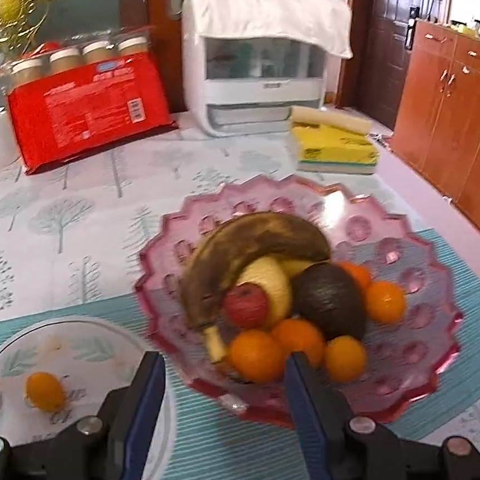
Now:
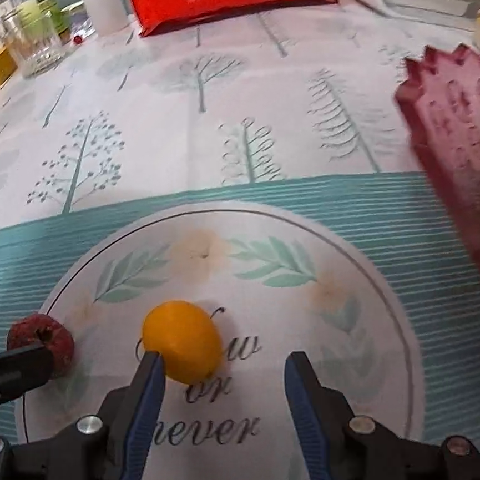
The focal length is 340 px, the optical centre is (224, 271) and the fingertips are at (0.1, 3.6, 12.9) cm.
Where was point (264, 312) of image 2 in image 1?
[87, 375]
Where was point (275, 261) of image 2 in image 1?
[92, 348]
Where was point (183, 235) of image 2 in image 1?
[45, 338]
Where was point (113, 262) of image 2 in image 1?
[10, 355]
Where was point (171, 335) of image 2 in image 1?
[40, 389]
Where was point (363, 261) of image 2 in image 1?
[141, 344]
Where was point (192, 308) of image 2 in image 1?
[50, 376]
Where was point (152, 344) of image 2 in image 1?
[31, 395]
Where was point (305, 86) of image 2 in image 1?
[128, 225]
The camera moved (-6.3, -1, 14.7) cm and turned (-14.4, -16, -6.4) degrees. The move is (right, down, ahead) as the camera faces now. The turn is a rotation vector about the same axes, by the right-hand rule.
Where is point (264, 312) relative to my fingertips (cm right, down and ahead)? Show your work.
In image 1: (87, 375)
Lens distortion: too large to triangulate
Depth by eye ≈ 15.8 cm
Right of the camera = (x - centre x) * depth / focal length = (264 - 224) * 15.8 / 340 = 1.9 cm
Down from the camera = (y - centre y) * depth / focal length = (312 - 271) * 15.8 / 340 = 1.9 cm
From the fingertips = (right, down, depth) - fingertips = (1.9, 1.9, 15.8) - (0.1, 3.6, 12.9) = (1.8, -1.7, 2.9) cm
Would the fingertips close on that exact spot? no
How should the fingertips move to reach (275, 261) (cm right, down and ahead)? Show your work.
In image 1: (92, 348)
Lens distortion: too large to triangulate
Depth by eye ≈ 17.1 cm
Right of the camera = (x - centre x) * depth / focal length = (275 - 224) * 17.1 / 340 = 2.6 cm
Down from the camera = (y - centre y) * depth / focal length = (261 - 271) * 17.1 / 340 = -0.5 cm
From the fingertips = (right, down, depth) - fingertips = (2.6, -0.5, 17.1) - (0.1, 3.6, 12.9) = (2.5, -4.1, 4.2) cm
Would the fingertips close on that exact spot? no
